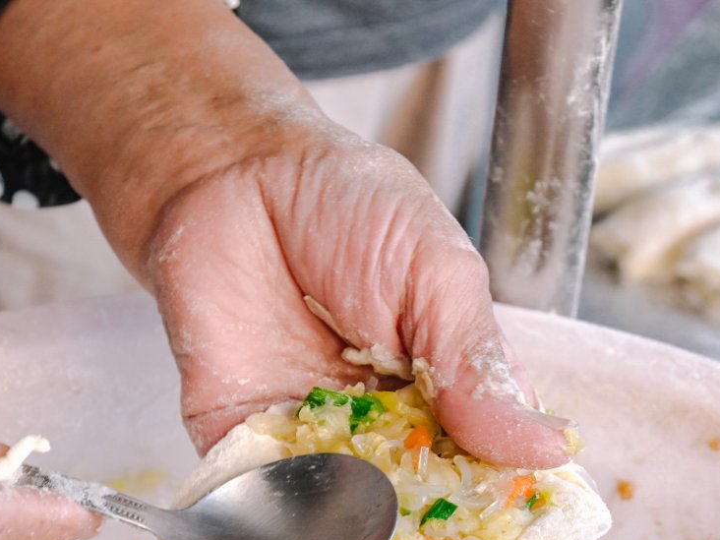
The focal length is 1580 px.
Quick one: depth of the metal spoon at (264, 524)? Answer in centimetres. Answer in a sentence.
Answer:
The depth is 43 cm.
